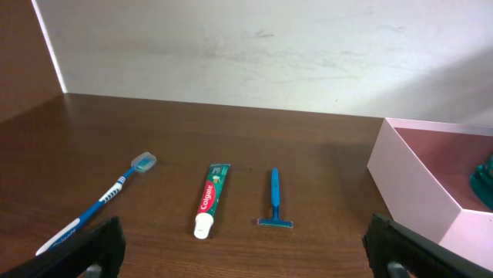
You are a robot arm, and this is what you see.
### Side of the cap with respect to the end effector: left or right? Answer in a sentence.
Horizontally, the cap is offset from the gripper to the left.

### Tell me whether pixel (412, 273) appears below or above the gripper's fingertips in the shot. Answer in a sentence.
In the shot, pixel (412, 273) is below the gripper's fingertips.

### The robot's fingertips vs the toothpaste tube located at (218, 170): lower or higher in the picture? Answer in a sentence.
In the picture, the robot's fingertips appear lower than the toothpaste tube located at (218, 170).

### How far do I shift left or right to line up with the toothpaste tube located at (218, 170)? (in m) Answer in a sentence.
Lining my fingers up with the toothpaste tube takes a sideways move of 0.04 m left.

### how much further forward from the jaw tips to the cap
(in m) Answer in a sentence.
The approach depth from the fingertips to the cap is about 0.15 m.

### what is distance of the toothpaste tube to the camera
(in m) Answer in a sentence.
Along the camera's viewing axis, the toothpaste tube is 0.38 m out.

